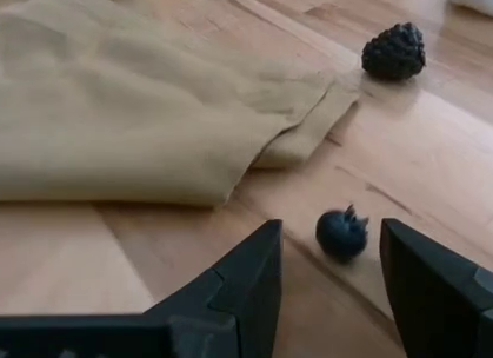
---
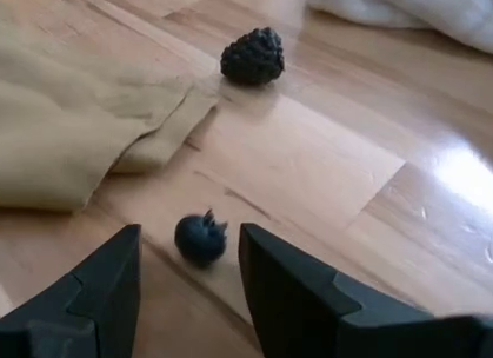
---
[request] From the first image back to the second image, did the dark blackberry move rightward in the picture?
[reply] no
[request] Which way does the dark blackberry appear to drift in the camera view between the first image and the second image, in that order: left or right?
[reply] left
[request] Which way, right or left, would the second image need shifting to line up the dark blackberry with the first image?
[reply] right
